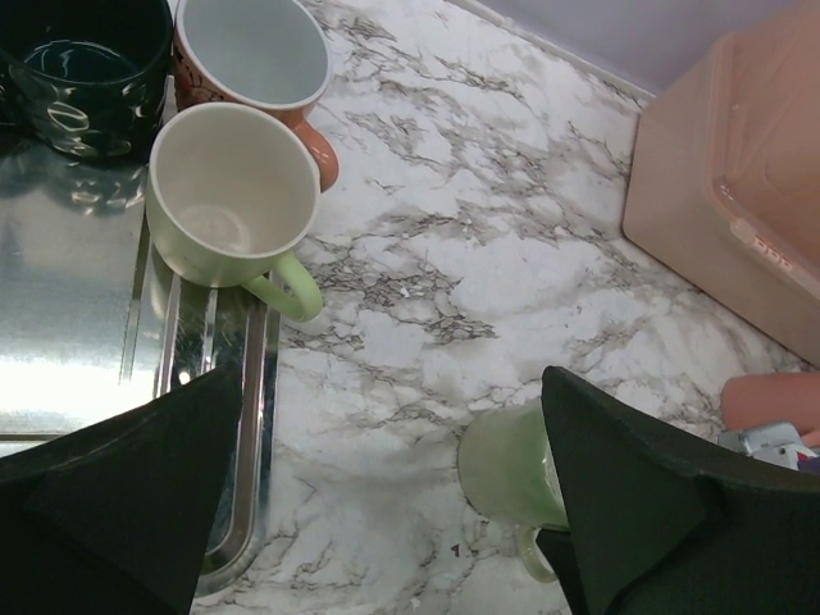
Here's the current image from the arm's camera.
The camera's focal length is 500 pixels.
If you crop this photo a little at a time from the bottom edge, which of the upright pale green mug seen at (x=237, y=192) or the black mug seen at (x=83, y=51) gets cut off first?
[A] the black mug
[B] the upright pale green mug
[B] the upright pale green mug
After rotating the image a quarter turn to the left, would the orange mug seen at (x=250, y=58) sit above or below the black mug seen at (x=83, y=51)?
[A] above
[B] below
[A] above
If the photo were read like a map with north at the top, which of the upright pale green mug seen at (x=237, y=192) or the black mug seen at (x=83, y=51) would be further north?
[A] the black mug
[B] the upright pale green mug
[A] the black mug
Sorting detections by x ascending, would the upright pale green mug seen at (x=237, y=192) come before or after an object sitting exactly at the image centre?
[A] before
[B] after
[A] before
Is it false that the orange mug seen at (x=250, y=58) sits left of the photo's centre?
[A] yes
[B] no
[B] no
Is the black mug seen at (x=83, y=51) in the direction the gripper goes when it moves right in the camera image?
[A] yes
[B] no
[B] no
